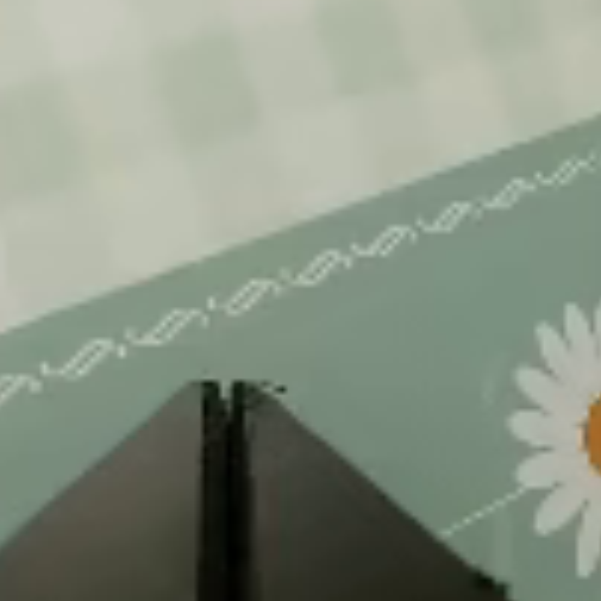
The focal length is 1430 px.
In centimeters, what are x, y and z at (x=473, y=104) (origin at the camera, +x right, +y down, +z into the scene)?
(7.1, -8.1, 58.6)

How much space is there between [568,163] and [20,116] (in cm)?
24.8

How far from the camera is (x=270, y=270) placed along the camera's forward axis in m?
0.525

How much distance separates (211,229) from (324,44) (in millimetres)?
91

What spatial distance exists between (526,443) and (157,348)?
0.550 feet

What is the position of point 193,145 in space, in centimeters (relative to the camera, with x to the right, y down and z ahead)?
(-3.8, -5.6, 51.2)

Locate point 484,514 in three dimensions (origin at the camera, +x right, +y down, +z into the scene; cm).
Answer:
(7.1, 8.3, 56.5)

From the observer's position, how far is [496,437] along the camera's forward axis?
57.2cm

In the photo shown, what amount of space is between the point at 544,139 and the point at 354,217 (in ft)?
0.350

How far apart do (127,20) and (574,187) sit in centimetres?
21.5

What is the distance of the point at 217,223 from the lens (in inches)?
20.22

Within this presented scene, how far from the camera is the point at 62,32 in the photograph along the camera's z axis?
48.7 centimetres

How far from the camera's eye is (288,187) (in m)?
0.532

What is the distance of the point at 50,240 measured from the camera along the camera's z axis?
18.78 inches

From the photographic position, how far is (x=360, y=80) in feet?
1.822

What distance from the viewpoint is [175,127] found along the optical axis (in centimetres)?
50.8

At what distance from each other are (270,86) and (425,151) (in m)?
0.074

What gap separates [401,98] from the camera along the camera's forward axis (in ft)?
1.857
